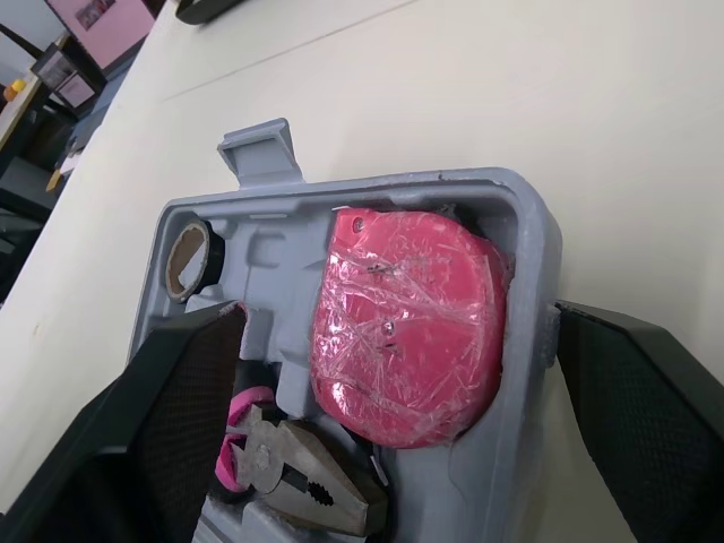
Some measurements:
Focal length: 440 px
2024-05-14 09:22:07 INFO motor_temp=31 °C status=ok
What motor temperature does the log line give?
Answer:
31 °C
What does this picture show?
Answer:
An open grey tool case holding a few tools sits on a pale tabletop, with the gripper's dark fingers on either side.
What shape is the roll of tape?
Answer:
It is a round ring with a hole in the middle.
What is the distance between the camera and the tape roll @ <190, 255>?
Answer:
Roughly 194 millimeters
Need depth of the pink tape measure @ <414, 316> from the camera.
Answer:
Roughly 105 millimeters
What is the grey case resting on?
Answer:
The grey case is resting on a pale tabletop.
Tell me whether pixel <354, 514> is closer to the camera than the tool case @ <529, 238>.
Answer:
No
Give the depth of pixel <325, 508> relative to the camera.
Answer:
Roughly 120 millimeters
